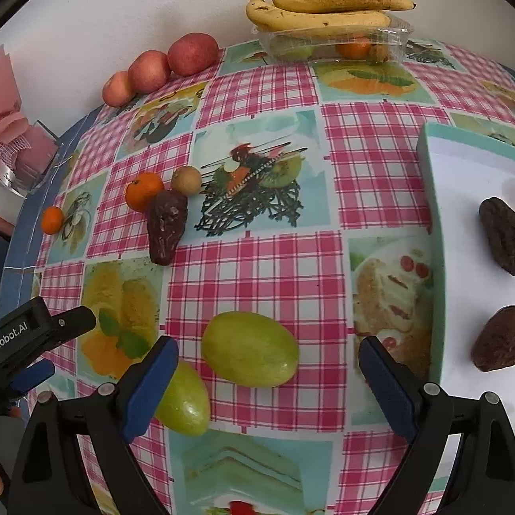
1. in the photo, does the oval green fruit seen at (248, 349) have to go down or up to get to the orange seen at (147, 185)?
up
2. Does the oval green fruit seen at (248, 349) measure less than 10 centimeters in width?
yes
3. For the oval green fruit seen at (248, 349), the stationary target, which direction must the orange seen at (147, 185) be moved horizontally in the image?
right
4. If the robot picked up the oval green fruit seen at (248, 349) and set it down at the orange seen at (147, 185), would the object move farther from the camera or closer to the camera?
farther
